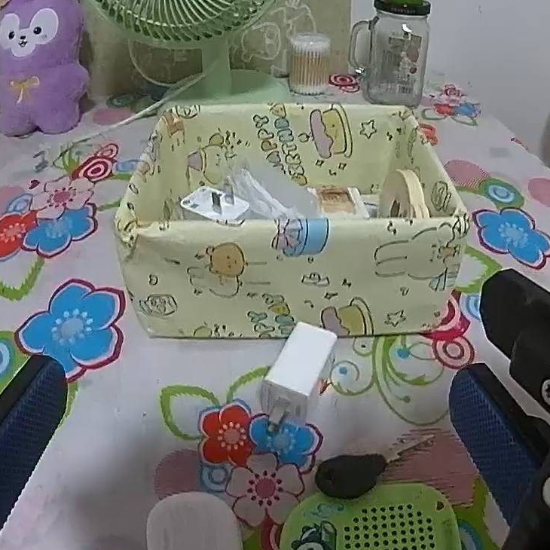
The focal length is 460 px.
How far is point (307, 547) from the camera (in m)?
0.186
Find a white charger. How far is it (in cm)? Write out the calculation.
Pixel: (302, 365)
Endpoints: (269, 427), (322, 328)
Size in pixels = √((322 - 269)² + (427 - 328)²) = 112 px
Physical size ≈ 6.3 cm
Depth = focal length · physical size / size in pixels = 460 · 6.3 / 112 = 25.9 cm
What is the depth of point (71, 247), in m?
0.381
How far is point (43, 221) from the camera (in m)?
0.413
